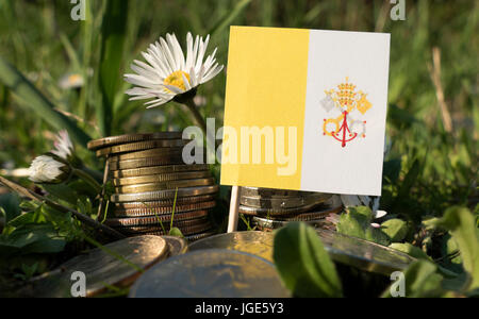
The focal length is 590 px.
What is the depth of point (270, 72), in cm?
12.3
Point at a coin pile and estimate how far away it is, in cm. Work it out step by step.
Location: (155, 185)
Endpoints: (97, 139), (211, 232)
Size in pixels = sqrt((211 - 97)**2 + (232 - 139)**2) = 147 px
Physical size ~ 3.2 cm
Distance = focal length * physical size / size in pixels = 590 * 3.2 / 147 = 12.8 cm
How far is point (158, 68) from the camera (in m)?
0.130
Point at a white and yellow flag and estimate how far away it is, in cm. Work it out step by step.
Location: (304, 110)
Endpoints: (224, 184), (387, 35)
Size in pixels = sqrt((387 - 224)**2 + (184 - 35)**2) = 221 px
Physical size ~ 4.6 cm
Distance = focal length * physical size / size in pixels = 590 * 4.6 / 221 = 12.3 cm
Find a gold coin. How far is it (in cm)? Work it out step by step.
Location: (164, 194)
Endpoints: (111, 199), (218, 188)
Size in pixels = sqrt((218 - 111)**2 + (199 - 188)**2) = 108 px
Physical size ~ 2.3 cm
Distance = focal length * physical size / size in pixels = 590 * 2.3 / 108 = 12.6 cm
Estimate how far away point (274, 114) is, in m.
0.122
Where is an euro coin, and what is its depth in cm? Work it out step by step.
Location: (208, 279)
Endpoints: (133, 285), (278, 274)
Size in pixels = sqrt((278 - 133)**2 + (285 - 274)**2) = 145 px
Physical size ~ 2.4 cm
Distance = focal length * physical size / size in pixels = 590 * 2.4 / 145 = 9.8 cm
